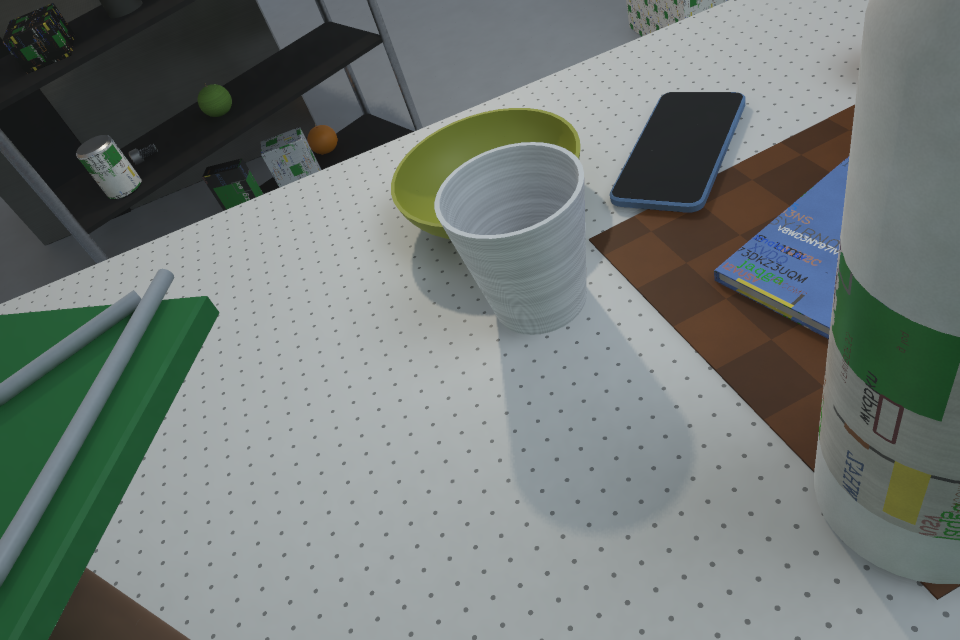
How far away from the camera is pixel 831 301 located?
41.1 centimetres

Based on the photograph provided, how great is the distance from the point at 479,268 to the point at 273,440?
0.572 ft

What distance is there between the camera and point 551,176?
454 mm

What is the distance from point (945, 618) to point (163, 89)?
6.472 feet

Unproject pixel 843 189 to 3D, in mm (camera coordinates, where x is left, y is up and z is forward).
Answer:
(-234, 84, 469)

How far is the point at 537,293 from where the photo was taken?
1.424 feet

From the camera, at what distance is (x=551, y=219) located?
0.393m

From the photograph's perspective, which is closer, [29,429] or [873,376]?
[29,429]

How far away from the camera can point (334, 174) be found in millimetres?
672

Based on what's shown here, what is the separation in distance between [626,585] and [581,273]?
187 mm

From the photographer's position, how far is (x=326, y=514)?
0.416m

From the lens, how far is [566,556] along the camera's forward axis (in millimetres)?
361

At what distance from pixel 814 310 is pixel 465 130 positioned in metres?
0.315

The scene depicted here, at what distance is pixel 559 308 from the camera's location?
45.2 centimetres

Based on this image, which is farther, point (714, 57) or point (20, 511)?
point (714, 57)

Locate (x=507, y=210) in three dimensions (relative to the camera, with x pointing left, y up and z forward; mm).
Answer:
(-18, 72, 478)
